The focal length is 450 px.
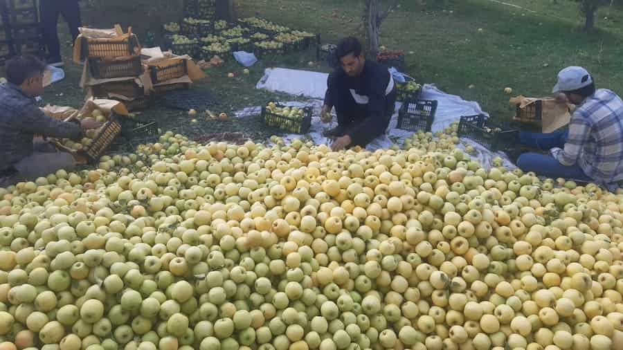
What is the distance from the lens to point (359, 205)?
3.47 metres

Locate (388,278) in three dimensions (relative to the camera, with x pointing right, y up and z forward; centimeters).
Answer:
(53, -71, 309)

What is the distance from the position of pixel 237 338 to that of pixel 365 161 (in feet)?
6.32

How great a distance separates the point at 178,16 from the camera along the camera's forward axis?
45.1 ft

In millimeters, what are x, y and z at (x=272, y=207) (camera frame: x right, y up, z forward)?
(-310, -255, 3572)

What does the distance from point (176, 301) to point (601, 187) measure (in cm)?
504

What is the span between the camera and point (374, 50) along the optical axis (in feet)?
32.2

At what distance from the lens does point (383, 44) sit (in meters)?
12.7

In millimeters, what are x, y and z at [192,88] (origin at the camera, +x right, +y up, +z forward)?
(-2326, 1692, 8789)

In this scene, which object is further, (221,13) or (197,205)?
(221,13)

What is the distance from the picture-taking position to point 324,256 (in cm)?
316

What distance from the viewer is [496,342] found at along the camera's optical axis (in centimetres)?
286

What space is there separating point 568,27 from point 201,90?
1231 cm

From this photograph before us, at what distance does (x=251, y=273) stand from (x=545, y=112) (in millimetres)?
5385

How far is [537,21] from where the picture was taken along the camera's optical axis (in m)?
15.2

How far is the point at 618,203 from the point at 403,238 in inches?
114

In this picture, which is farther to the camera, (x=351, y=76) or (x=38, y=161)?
(x=351, y=76)

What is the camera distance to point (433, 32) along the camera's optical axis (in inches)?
551

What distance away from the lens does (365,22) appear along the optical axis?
32.6 ft

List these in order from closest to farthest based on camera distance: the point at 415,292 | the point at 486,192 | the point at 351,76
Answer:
1. the point at 415,292
2. the point at 486,192
3. the point at 351,76

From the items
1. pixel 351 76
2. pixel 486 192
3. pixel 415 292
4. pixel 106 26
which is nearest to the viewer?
pixel 415 292

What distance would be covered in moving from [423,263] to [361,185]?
832 mm

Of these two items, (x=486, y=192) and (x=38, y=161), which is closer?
(x=486, y=192)
